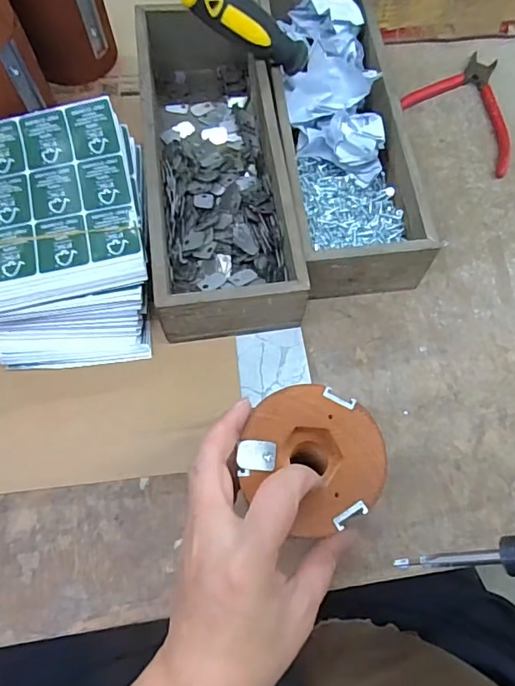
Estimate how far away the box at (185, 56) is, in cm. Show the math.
Opposite edges: (180, 6), (206, 339)
Actual span ≈ 27.0 cm
Span in pixels = √((206 - 180)² + (339 - 6)²) = 334 px
Focal length ≈ 500 px
Distance = focal length × actual span / span in pixels = 500 × 27.0 / 334 = 40.4 cm
